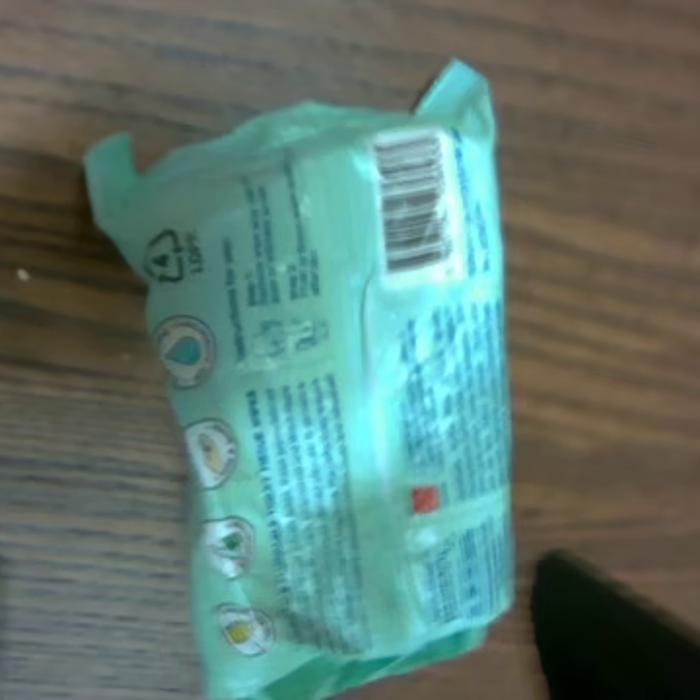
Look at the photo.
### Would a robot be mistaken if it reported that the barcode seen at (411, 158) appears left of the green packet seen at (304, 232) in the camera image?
yes

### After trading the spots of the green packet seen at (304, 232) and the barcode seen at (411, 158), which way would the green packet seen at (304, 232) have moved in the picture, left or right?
right

